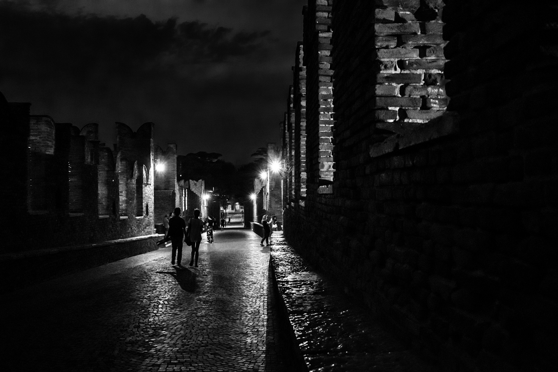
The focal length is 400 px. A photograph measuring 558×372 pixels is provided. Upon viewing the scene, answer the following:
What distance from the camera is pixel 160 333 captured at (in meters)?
5.04

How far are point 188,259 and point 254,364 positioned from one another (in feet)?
29.4

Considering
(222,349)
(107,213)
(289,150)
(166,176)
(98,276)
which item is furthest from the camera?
(166,176)

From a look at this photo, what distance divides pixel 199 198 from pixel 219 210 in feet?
40.4

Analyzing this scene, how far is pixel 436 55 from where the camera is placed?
379 cm

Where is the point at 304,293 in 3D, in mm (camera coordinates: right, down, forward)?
(306, 1289, 4777)

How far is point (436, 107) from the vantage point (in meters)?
3.80

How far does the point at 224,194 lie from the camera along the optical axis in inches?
2530

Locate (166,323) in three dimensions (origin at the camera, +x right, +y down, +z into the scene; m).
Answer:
(-1.53, 1.88, 5.47)

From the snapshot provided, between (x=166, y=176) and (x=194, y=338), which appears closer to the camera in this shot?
(x=194, y=338)

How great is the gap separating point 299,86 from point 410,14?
21.4 feet

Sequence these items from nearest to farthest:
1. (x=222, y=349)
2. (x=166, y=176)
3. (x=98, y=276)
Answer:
(x=222, y=349), (x=98, y=276), (x=166, y=176)

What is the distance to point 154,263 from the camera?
12055 mm

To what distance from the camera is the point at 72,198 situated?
14.1 m

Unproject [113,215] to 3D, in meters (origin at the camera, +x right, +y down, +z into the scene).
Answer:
(-7.10, 1.28, 17.17)

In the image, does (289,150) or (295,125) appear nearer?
(295,125)

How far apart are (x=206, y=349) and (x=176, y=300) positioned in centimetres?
249

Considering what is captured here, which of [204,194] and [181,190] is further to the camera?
[204,194]

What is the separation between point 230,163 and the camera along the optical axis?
6838 cm

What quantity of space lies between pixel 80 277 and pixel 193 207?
30522mm

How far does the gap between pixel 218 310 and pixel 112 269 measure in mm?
6148

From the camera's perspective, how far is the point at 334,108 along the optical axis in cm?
538

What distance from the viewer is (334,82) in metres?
5.43
